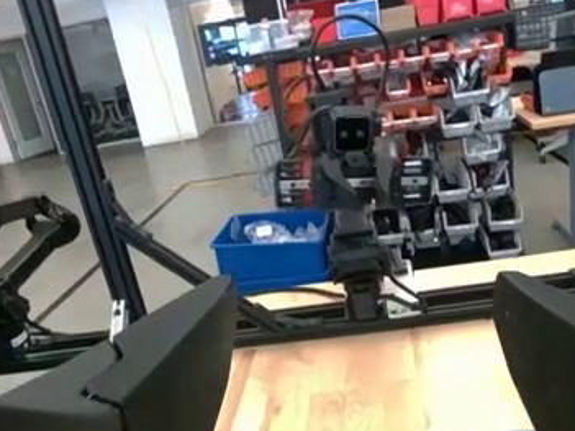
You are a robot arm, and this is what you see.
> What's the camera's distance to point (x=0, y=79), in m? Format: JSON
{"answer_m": 5.50}
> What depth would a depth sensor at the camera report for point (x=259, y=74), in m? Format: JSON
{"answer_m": 2.89}
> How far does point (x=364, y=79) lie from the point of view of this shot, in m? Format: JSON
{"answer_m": 2.38}
